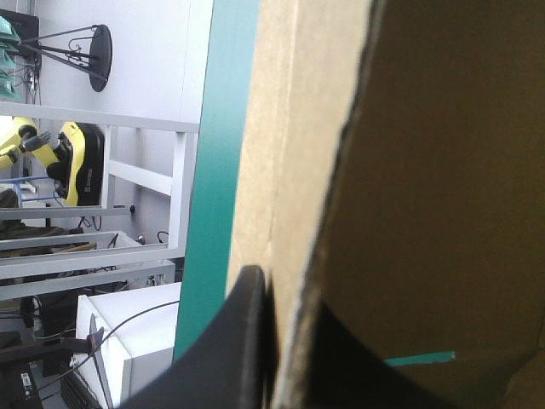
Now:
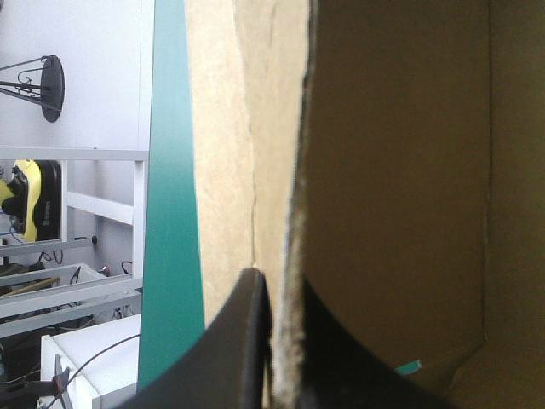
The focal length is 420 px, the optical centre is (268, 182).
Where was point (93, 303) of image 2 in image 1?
[128, 269]
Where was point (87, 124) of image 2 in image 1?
[132, 94]
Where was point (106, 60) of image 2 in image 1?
[155, 30]
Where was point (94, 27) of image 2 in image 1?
out of view
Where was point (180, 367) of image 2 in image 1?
on the gripper
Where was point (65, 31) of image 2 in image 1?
[115, 1]
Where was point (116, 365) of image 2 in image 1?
[148, 330]
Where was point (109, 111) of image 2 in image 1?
[154, 81]
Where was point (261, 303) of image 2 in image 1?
on the gripper
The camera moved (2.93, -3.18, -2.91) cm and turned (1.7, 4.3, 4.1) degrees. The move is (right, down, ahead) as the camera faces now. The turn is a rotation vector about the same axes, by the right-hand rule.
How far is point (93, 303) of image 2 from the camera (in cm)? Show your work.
Same point in image 1: (128, 269)
Lens distortion: small
Corrected for the turn = (128, 269) rotated by (-1.7, -4.3, -4.1) degrees = (98, 296)
Shift in y = 296 - 303 = -7 px, too small to triangulate
Estimated depth ≈ 170.0 cm
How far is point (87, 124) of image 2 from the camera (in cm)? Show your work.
Same point in image 1: (132, 94)
Lens distortion: small
Corrected for the turn = (132, 94) rotated by (-1.7, -4.3, -4.1) degrees = (91, 116)
Shift in y = 116 - 124 = -8 px, too small to triangulate
Estimated depth ≈ 191.1 cm
